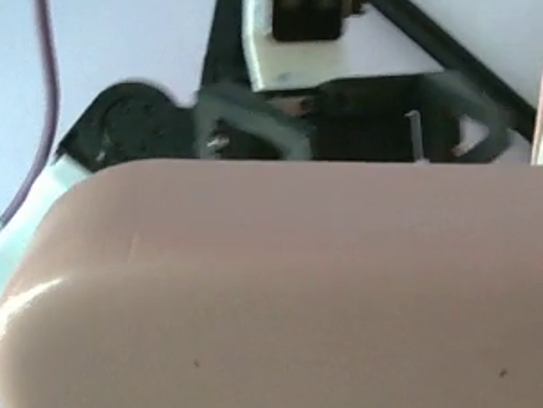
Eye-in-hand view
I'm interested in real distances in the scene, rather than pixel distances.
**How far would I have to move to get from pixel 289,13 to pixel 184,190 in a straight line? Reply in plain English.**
That's roughly 29.8 cm.

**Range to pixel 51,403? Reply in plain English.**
Roughly 6.1 cm.

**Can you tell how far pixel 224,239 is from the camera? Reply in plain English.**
Maybe 5.6 cm.

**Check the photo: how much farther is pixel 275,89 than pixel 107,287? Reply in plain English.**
Pixel 275,89 sits 30.2 cm further back.

